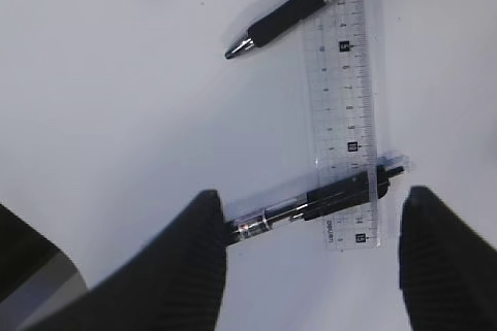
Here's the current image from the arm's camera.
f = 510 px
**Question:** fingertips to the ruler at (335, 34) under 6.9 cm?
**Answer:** No.

